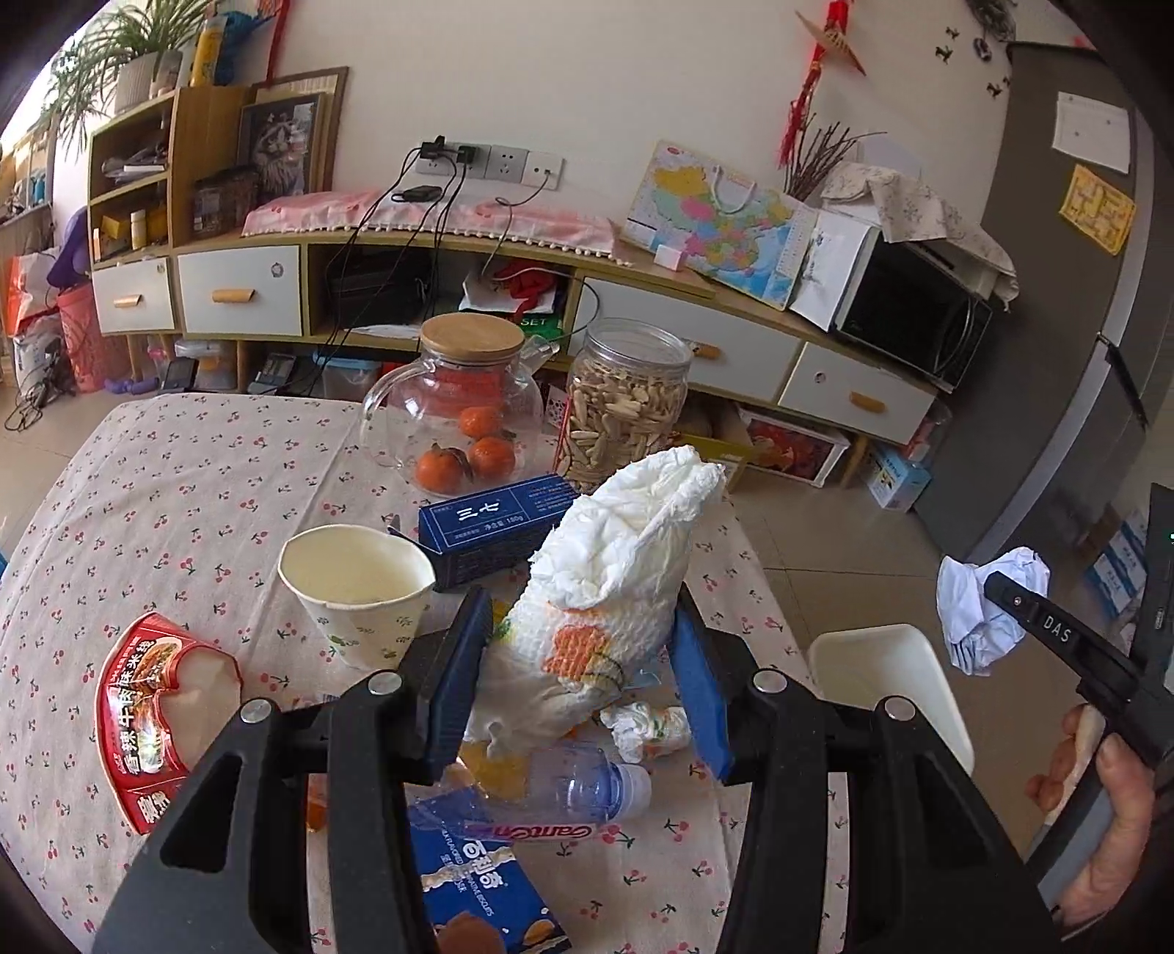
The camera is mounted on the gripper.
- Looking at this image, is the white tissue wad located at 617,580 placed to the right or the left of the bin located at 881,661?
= left
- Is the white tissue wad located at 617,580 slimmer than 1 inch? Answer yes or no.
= no
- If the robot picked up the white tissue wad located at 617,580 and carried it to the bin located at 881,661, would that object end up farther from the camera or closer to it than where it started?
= farther
